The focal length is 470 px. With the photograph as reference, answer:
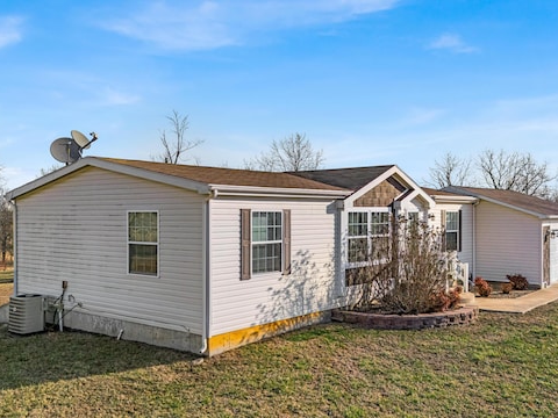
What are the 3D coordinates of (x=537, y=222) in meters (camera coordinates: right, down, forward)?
(8.05, 0.42, 14.83)

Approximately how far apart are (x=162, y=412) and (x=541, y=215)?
13.1m

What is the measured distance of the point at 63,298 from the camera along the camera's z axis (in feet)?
31.1

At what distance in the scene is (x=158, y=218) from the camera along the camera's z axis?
802cm

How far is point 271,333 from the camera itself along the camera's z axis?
8.58 meters

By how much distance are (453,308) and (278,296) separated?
14.0ft

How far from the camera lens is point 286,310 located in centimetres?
890

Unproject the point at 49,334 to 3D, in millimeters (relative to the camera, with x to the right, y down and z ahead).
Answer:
(-4507, 2476, 9109)

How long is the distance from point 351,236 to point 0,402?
279 inches

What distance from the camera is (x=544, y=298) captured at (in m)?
12.6

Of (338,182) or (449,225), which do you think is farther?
(449,225)

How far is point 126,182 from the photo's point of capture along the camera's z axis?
853cm

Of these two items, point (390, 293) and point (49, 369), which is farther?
point (390, 293)

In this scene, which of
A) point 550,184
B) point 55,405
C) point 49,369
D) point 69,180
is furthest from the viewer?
point 550,184

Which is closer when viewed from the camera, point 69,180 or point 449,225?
point 69,180

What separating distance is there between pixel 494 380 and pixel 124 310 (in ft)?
20.2

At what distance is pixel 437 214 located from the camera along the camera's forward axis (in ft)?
45.5

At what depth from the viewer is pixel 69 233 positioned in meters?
9.44

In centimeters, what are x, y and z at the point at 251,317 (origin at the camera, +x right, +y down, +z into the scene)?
(-48, 190, 819)

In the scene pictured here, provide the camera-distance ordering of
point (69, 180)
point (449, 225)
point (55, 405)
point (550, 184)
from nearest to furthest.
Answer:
point (55, 405) < point (69, 180) < point (449, 225) < point (550, 184)

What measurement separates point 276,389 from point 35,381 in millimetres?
3386

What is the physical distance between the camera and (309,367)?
23.3 feet

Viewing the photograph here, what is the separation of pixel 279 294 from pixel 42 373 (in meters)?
4.07
